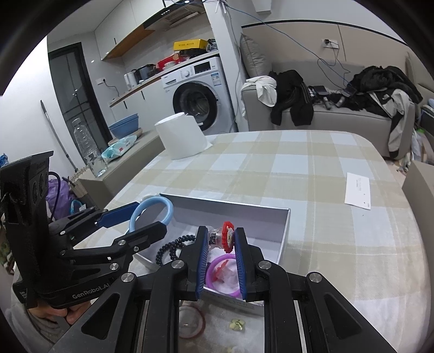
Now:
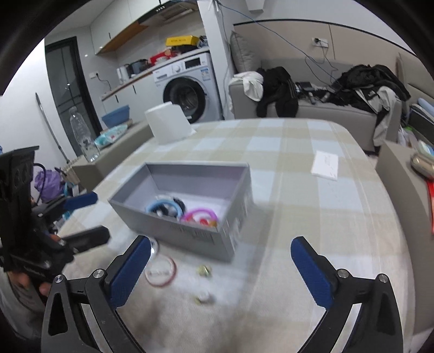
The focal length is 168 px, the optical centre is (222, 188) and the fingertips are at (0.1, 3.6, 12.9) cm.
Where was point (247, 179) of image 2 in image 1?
[288, 223]
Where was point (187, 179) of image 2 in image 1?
[212, 215]
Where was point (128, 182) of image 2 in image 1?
[142, 214]
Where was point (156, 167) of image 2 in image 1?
[174, 198]
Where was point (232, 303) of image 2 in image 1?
out of view
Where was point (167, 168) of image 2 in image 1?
[187, 201]
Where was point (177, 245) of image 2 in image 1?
[203, 297]
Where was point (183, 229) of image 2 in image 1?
[216, 294]
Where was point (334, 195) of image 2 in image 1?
[368, 229]
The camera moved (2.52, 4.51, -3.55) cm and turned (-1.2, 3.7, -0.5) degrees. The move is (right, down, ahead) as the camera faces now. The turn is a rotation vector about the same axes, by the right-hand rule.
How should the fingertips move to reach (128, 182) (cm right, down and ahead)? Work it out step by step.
Same point in image 1: (142, 214)
Lens distortion: too large to triangulate
Depth by eye ≈ 23.6 cm
Right of the camera ≈ -14.9 cm
Down from the camera ≈ -1.0 cm
Offset = (right, down, depth) − fingertips = (-14.9, -1.0, 23.6) − (0.1, 3.6, 12.9) = (-15.0, -4.6, 10.7) cm
If I closed now, would that point be between the fingertips? no
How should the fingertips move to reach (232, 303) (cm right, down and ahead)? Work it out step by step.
Same point in image 1: out of view, so can't triangulate
Depth by eye ≈ 13.5 cm
Right of the camera ≈ 1.1 cm
Down from the camera ≈ 11.1 cm
Offset = (right, down, depth) − fingertips = (1.1, 11.1, 13.5) − (0.1, 3.6, 12.9) = (1.0, 7.5, 0.6) cm
If I closed now, would that point be between the fingertips? no
